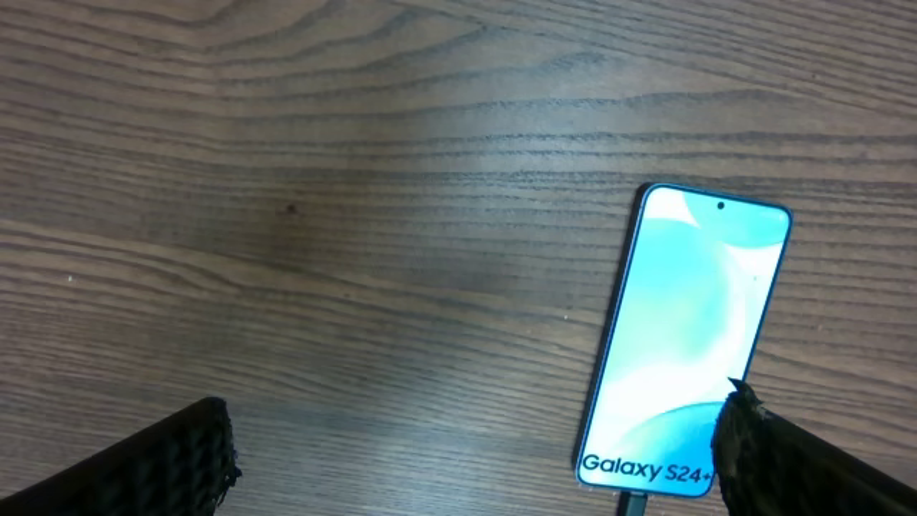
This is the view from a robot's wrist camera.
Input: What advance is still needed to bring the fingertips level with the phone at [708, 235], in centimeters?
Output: 13.0 centimeters
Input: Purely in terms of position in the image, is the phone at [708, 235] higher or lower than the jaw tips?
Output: Higher
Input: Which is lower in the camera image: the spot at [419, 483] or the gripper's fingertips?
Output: The spot at [419, 483]
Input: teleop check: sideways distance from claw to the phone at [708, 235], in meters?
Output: Right by 0.118 meters
